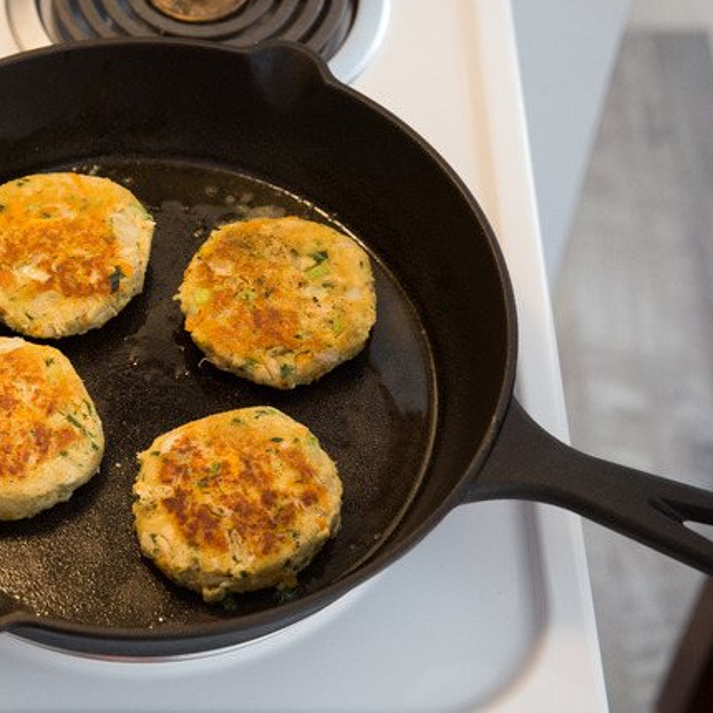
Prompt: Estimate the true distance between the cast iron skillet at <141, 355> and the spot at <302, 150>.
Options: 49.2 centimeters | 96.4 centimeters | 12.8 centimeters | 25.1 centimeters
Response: 12.8 centimeters

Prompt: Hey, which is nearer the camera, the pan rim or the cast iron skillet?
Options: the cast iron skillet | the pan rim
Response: the pan rim

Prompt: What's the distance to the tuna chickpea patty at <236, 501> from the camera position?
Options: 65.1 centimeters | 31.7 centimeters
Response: 65.1 centimeters

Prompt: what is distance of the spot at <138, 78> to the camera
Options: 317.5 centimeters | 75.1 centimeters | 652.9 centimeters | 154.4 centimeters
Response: 75.1 centimeters

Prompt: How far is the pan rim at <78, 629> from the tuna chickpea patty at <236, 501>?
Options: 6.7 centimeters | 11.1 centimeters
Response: 11.1 centimeters

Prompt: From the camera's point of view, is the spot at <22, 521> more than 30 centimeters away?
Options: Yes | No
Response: Yes

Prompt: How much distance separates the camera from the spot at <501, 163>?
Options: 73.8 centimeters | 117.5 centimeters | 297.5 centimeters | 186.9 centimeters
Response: 73.8 centimeters

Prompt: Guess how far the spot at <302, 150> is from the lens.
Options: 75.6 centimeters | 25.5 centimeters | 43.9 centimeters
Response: 75.6 centimeters

